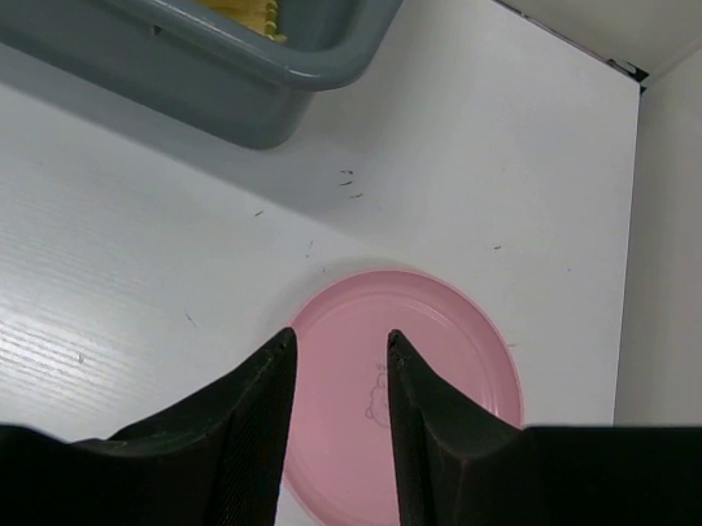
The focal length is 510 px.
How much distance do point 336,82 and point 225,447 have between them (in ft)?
0.807

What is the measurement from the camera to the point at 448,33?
1.733ft

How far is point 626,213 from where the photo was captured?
1.713 feet

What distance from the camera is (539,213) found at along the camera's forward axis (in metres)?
0.487

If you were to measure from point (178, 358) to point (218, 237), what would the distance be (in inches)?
3.67

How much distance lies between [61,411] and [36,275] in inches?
3.58

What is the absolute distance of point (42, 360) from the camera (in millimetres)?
322

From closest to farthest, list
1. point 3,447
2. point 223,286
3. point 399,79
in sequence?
point 3,447
point 223,286
point 399,79

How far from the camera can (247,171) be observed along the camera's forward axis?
40.8 centimetres

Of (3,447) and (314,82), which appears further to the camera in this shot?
(314,82)

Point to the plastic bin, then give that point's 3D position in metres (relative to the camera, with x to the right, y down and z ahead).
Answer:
(195, 58), at (-0.093, -0.122, 0.307)

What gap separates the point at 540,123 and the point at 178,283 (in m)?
0.392

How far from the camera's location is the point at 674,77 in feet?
1.923

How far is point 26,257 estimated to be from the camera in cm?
33.8

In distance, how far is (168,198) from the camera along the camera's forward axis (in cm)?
38.1

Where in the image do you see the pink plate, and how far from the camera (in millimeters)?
(440, 328), 408 millimeters

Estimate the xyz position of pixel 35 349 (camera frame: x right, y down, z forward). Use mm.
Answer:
(-200, 55, 323)

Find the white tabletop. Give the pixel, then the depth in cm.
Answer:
(91, 254), 35.2 cm

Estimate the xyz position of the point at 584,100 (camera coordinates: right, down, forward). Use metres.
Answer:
(0.259, -0.181, 0.560)

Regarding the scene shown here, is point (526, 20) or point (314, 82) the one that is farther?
point (526, 20)
